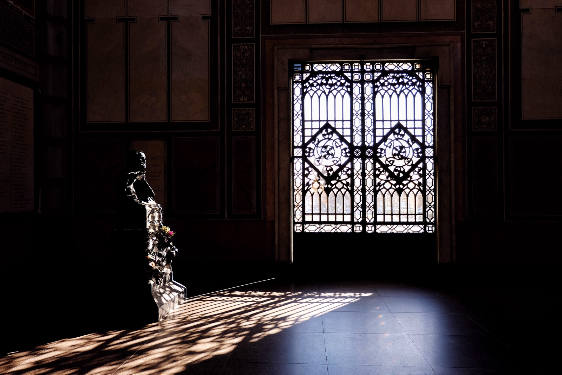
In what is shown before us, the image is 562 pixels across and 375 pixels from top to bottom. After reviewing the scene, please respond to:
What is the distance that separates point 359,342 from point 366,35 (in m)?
4.63

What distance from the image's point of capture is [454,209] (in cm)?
554

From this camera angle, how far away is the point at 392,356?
2.56m

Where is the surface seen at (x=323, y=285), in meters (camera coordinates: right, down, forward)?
(0.55, 1.25, 4.75)

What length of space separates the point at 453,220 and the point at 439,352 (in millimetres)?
3342

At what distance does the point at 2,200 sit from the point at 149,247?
9.07ft

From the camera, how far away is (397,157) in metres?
5.79

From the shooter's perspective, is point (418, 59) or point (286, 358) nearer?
point (286, 358)

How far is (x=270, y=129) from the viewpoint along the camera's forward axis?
18.9 ft

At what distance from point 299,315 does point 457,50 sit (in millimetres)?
4654

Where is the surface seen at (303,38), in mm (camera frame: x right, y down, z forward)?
(353, -2315, 5785)

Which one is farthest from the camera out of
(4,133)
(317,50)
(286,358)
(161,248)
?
(317,50)

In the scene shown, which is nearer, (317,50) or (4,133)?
(4,133)

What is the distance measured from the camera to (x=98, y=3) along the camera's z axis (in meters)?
5.98

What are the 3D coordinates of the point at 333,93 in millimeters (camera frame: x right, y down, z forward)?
(823, -1489, 5855)

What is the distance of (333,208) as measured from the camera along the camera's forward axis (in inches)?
229

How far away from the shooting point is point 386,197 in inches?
227

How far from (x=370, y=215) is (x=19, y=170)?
5.13m

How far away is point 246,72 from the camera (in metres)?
5.81

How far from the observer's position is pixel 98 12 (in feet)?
19.6

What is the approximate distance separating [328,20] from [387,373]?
200 inches

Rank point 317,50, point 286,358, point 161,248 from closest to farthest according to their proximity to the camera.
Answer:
point 286,358, point 161,248, point 317,50
